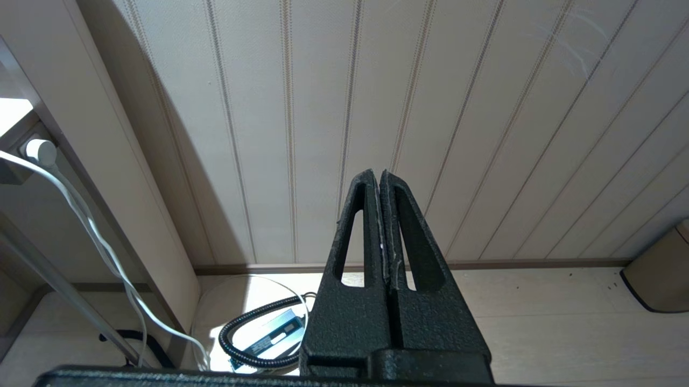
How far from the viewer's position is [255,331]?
102.9cm

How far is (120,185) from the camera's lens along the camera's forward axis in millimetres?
658

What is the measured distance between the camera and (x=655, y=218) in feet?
3.845

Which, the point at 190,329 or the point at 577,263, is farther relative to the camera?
the point at 577,263

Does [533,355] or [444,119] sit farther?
[533,355]

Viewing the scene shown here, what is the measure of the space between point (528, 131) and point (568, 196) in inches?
13.53

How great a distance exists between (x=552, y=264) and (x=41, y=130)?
1.542 metres

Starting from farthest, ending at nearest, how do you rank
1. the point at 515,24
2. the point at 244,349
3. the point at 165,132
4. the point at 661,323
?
the point at 661,323 > the point at 244,349 > the point at 165,132 > the point at 515,24

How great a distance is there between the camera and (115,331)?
757 millimetres

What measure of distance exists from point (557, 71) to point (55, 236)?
1281 mm

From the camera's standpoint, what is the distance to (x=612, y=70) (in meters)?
0.731

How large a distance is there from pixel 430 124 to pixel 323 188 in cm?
32.8

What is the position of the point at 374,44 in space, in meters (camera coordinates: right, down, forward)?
(0.059, -0.291, 0.663)

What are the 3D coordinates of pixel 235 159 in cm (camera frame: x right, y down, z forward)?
(-26.6, -8.9, 84.5)

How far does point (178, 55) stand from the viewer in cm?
65.2

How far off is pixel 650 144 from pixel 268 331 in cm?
118.1

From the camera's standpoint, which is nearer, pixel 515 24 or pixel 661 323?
pixel 515 24

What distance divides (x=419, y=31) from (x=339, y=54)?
15.6 centimetres

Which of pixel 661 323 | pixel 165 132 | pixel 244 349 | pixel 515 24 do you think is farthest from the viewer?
pixel 661 323

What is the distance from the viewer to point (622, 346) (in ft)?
3.809

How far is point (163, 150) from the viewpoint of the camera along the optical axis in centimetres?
80.9

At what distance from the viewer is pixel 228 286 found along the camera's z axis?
1.159m

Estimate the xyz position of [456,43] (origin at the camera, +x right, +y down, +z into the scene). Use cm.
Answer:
(21.9, -29.7, 67.0)
